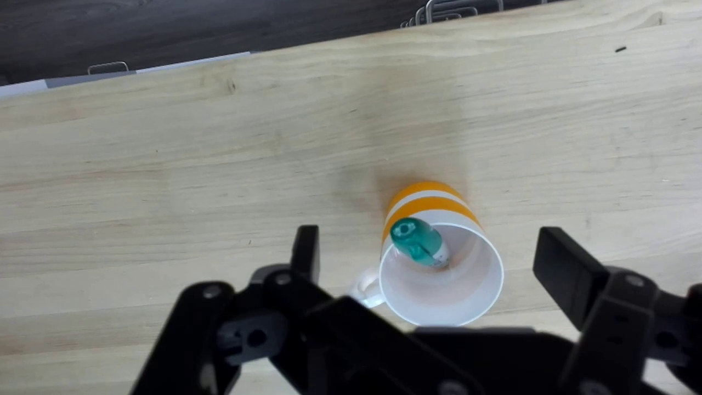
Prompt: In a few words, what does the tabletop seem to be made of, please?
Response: Light-coloured wood

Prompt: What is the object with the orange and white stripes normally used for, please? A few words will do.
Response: Drinking hot beverages

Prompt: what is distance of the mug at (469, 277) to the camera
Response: 0.272 m, roughly.

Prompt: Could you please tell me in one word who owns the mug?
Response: Unknown

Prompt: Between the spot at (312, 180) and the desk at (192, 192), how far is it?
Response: Close to 0.097 m.

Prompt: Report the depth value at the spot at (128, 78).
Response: The depth is 0.289 m.

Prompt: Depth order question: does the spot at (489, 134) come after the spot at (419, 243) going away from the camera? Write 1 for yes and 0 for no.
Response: 1

